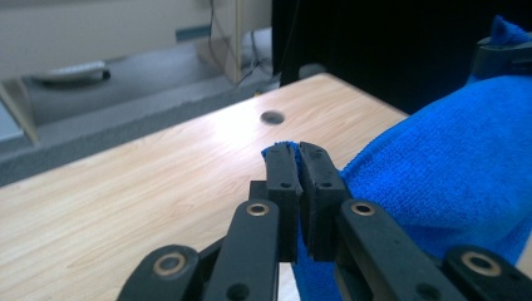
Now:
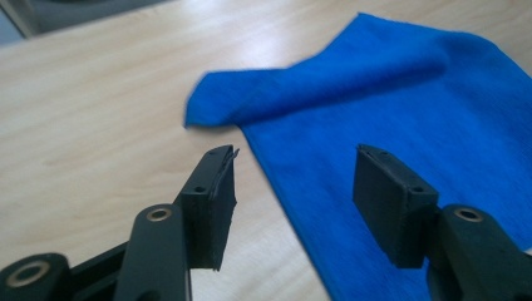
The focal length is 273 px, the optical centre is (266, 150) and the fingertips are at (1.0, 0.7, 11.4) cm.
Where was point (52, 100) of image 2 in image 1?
[70, 218]
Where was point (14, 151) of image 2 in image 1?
[46, 258]
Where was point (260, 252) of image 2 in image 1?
out of view
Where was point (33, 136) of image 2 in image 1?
[58, 246]
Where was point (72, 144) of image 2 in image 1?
[85, 251]
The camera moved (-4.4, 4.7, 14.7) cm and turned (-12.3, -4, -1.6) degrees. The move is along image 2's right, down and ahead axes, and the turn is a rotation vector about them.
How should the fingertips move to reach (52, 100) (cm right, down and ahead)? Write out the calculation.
Same point in image 1: (70, 218)
Lens distortion: small
Without the rotation = (70, 218) rotated by (12.3, 4, 1.6) degrees = (101, 152)
Parallax in y = 152 - 100 = 52 px
Pixels from centre = 152 - 150 = 2 px
Depth = (focal length × move down - pixels from centre × move ahead) / parallax = (273 × 4.7 - 2 × 14.7) / 52 = (1283.1 - 29.4) / 52 = 1253.7 / 52 = 24.1 cm
Right of the camera ≈ -19.2 cm
Down from the camera ≈ -4.4 cm
Offset = (right, down, depth) - fingertips = (-19.2, -4.4, 24.1) - (1.0, 0.7, 11.4) = (-20.2, -5.1, 12.7) cm
Between the fingers? no
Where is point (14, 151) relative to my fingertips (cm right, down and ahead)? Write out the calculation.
Same point in image 1: (46, 258)
Lens distortion: small
Without the rotation = (46, 258) rotated by (12.3, 4, 1.6) degrees = (85, 186)
Parallax in x = 85 - 14 = 71 px
Pixels from centre = 85 - 266 = -181 px
Depth = (focal length × move right - pixels from centre × move ahead) / parallax = (273 × (-4.4) - (-181) × 14.7) / 71 = (-1201.2 - (-2660.7)) / 71 = 1459.5 / 71 = 20.6 cm
Right of the camera ≈ -19.2 cm
Down from the camera ≈ 0.0 cm
Offset = (right, down, depth) - fingertips = (-19.2, 0.0, 20.6) - (1.0, 0.7, 11.4) = (-20.2, -0.7, 9.2) cm
Between the fingers? no
